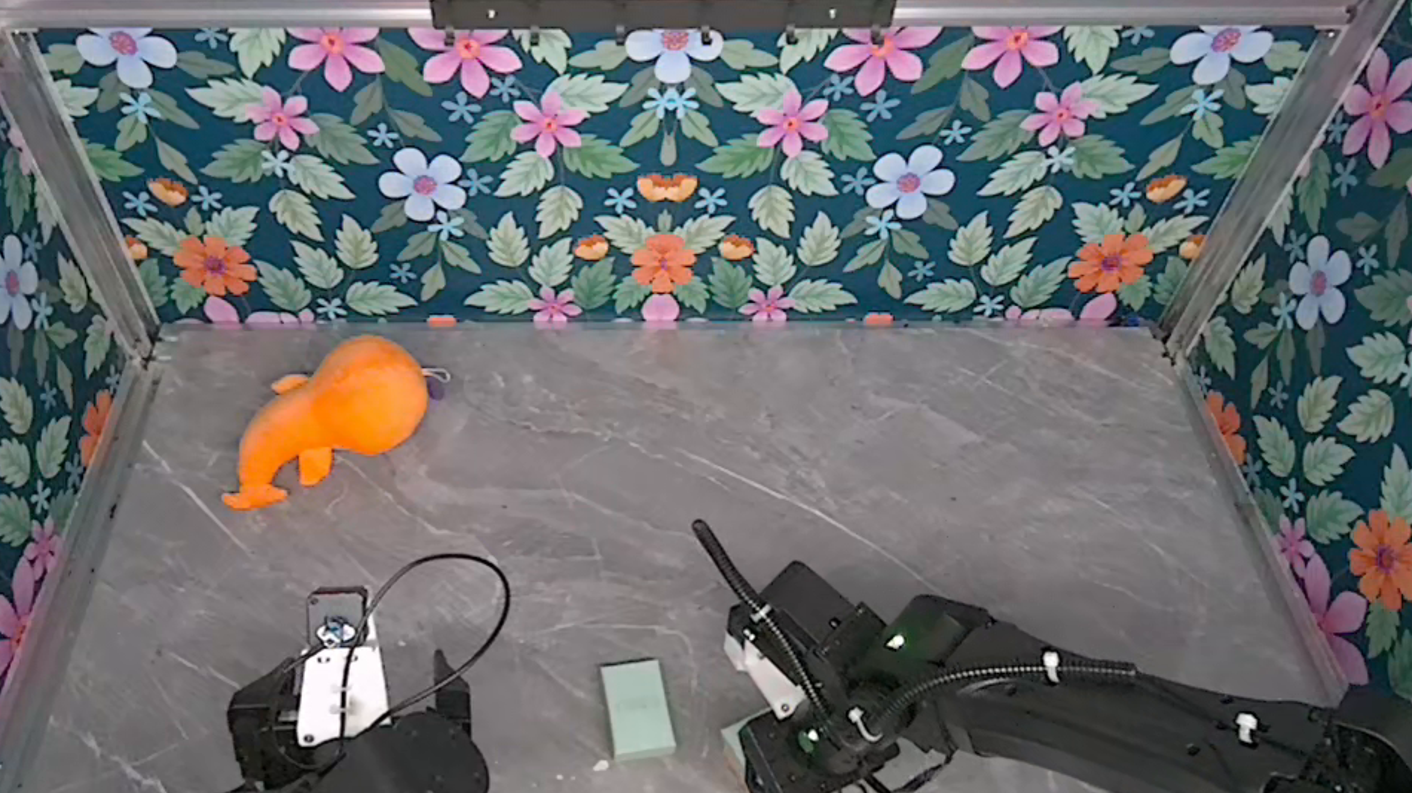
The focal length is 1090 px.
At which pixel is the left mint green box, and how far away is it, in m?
(635, 700), 0.920 m
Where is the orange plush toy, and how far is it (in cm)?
(366, 397), 108.2 cm
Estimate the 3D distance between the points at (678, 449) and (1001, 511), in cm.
32.5
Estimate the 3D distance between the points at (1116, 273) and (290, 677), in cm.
99.0
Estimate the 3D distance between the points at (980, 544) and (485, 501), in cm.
48.6
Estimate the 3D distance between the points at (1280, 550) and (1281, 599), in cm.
5.8
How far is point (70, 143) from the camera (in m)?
1.07
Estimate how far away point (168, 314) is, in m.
1.25
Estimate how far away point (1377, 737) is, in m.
0.46
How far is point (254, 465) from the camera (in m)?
1.09
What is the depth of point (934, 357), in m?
1.21
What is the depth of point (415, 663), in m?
0.97
